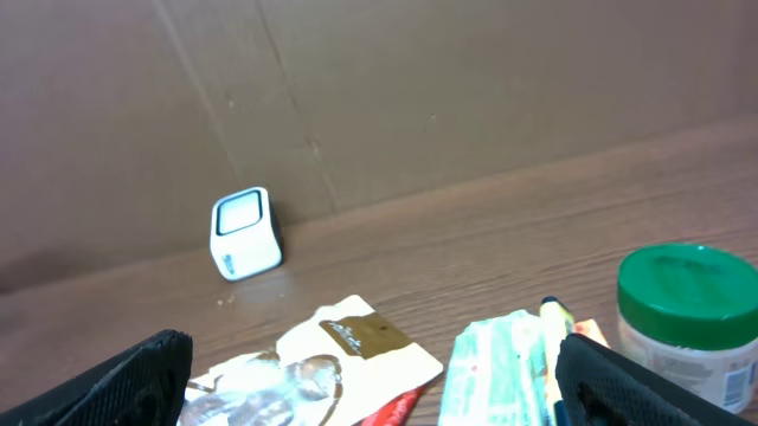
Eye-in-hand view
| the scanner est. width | 10 centimetres |
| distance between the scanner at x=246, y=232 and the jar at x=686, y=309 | 49 centimetres |
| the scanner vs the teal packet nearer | the teal packet |
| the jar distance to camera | 20 centimetres |
